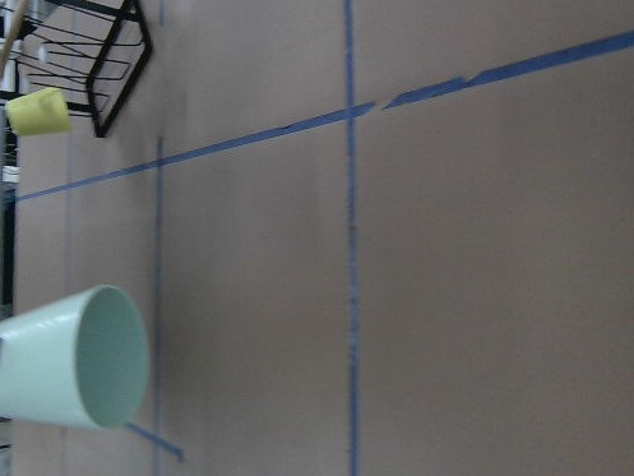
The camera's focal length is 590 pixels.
What's the distance to pixel column 87, row 475 from the camera position in centimeters? Number only.
103.7
Say the depth of pixel column 84, row 235. [centimeters] Number only.
108.5
Say the depth of pixel column 19, row 268. [centimeters] Number only.
142.0
Estimate the distance between the camera and pixel column 203, row 304. [centimeters] Number only.
75.2
I'm trying to figure out how much farther back pixel column 153, row 123 is than pixel column 505, row 128. Any idea in centimeters? Number only.
44.5
